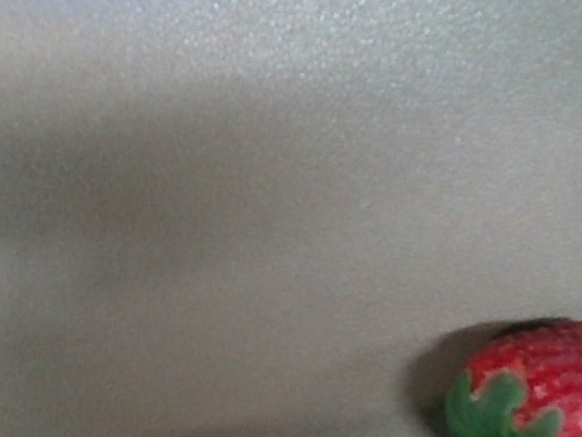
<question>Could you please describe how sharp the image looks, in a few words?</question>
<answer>Grainy and slightly blurry</answer>
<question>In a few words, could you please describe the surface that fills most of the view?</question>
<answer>A plain greyish, slightly shiny surface</answer>
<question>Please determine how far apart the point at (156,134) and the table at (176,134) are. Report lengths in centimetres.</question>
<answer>0.4 centimetres</answer>
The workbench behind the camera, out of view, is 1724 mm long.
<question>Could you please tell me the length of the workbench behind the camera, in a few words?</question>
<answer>1724 mm</answer>
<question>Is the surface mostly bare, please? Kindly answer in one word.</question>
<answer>Yes</answer>
